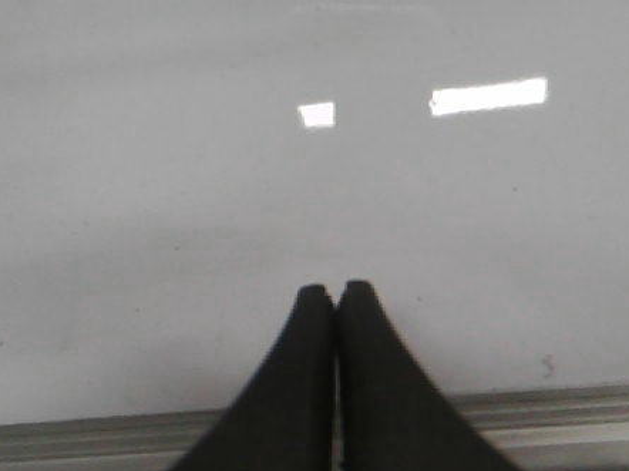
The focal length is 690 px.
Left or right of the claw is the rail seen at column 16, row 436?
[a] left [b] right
a
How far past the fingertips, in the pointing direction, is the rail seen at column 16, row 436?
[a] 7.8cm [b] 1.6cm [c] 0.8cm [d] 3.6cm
d
